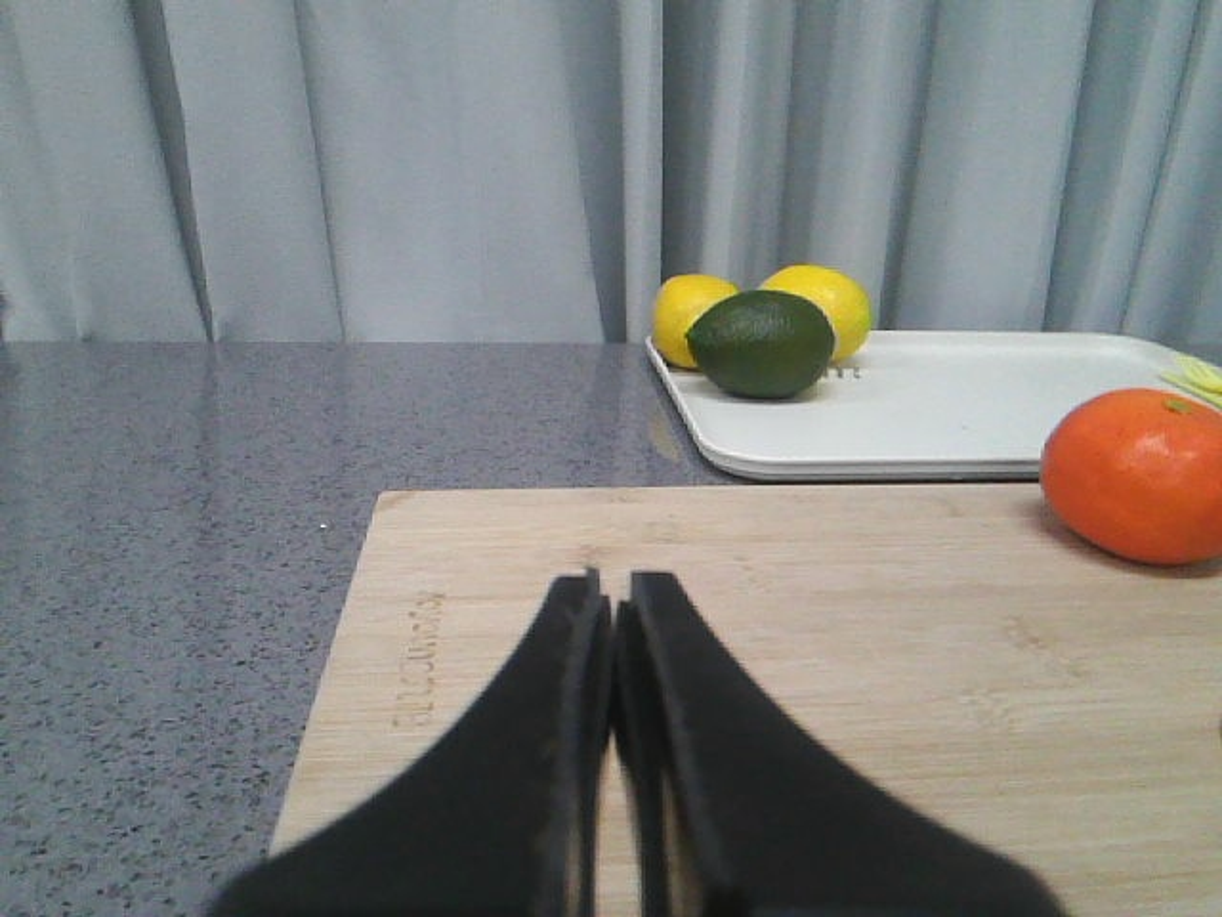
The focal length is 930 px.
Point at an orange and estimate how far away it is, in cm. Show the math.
Position in the image: (1131, 463)
Edge pixels: (1131, 388), (1131, 558)
Apparent size = 558 - 388 = 170 px
Physical size ~ 6.6 cm
Distance from the camera = focal length * physical size / apparent size = 930 * 6.6 / 170 = 36.1 cm
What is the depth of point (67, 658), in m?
0.29
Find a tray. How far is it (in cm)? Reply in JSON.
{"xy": [927, 405], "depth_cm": 56.6}
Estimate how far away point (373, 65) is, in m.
0.62
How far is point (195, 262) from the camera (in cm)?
65.6
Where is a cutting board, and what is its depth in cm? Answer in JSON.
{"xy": [1020, 679], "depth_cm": 27.3}
